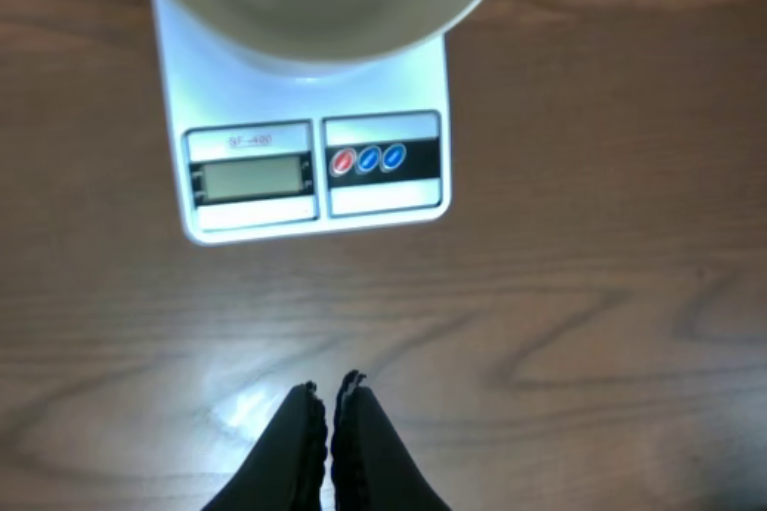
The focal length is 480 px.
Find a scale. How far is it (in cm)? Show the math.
Position in the image: (309, 148)
Edges: (168, 116), (447, 87)
Size in pixels = √((447 − 168)² + (116 − 87)²) = 281 px
Real size ≈ 15.3 cm
Depth = focal length × real size ÷ size in pixels = 480 × 15.3 ÷ 281 = 26.1 cm
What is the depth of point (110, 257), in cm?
27.1
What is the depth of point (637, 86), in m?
0.31
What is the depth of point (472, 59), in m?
0.29
